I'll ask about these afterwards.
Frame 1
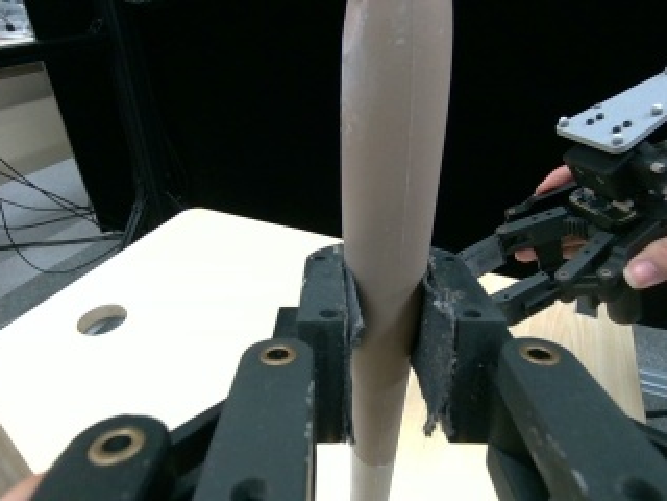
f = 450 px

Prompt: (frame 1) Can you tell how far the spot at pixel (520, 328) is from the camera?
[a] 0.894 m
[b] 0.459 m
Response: [b]

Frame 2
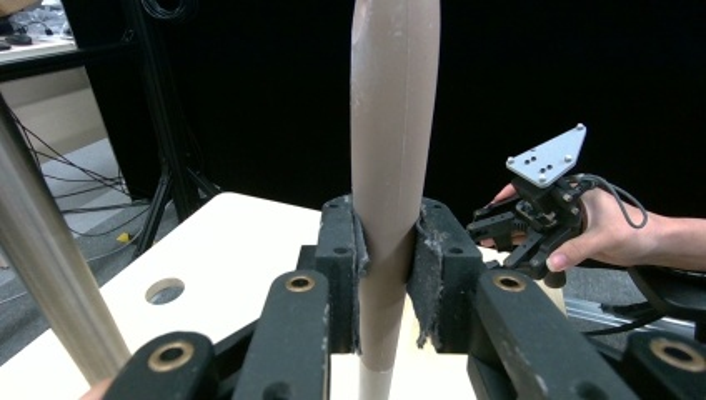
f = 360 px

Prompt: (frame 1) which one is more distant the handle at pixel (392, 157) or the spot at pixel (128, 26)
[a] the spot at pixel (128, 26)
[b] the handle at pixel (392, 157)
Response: [a]

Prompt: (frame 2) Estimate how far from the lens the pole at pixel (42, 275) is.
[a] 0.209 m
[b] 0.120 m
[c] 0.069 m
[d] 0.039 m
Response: [b]

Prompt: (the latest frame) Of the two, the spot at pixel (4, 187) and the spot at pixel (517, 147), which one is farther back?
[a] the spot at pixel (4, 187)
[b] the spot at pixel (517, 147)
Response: [b]

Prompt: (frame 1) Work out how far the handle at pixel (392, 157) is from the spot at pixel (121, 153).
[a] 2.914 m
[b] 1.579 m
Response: [b]

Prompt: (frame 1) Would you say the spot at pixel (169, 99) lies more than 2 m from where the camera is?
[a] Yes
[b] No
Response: [b]

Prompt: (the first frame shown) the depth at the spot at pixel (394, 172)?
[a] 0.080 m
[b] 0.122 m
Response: [a]

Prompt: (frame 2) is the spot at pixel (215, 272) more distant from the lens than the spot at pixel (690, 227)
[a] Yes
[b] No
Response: [a]

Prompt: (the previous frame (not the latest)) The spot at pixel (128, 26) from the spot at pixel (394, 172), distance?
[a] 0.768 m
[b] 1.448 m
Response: [b]

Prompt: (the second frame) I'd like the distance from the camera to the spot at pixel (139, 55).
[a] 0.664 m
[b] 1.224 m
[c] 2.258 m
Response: [b]

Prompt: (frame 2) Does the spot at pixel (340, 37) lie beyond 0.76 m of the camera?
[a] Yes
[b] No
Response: [a]

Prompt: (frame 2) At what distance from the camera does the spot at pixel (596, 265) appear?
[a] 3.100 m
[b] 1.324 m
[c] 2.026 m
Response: [b]

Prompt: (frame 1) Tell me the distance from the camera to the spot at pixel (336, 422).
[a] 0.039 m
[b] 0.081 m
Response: [b]

